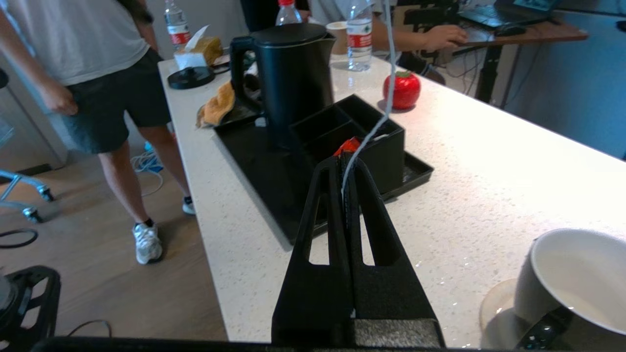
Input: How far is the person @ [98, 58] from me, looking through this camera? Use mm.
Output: approximately 1082 millimetres
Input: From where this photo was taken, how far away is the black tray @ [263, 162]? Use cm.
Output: approximately 55.9 centimetres
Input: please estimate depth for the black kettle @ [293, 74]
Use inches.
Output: approximately 19.6 inches
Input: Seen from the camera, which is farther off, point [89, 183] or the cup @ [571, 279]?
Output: point [89, 183]
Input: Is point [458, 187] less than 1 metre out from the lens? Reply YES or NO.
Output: YES
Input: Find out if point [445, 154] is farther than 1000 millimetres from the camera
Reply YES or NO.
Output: NO
